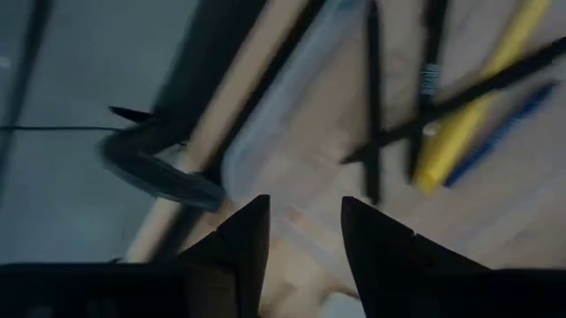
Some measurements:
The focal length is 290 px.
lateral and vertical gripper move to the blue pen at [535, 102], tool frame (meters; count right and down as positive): [0.143, -0.030]
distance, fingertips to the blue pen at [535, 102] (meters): 0.167
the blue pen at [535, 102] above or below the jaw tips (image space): above
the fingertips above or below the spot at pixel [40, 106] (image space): below
